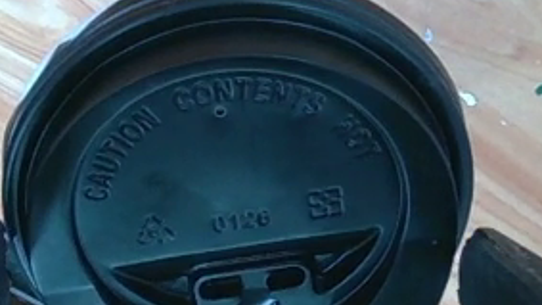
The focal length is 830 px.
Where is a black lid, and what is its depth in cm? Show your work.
Position in the image: (234, 169)
Opposite edges: (9, 227), (468, 150)
Span in pixels = sqrt((468 - 9)^2 + (227 - 150)^2) = 465 px
Actual span ≈ 8.4 cm
Depth = focal length * actual span / span in pixels = 830 * 8.4 / 465 = 15.0 cm
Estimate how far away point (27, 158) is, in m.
0.144
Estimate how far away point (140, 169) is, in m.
0.140
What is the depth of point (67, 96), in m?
0.140
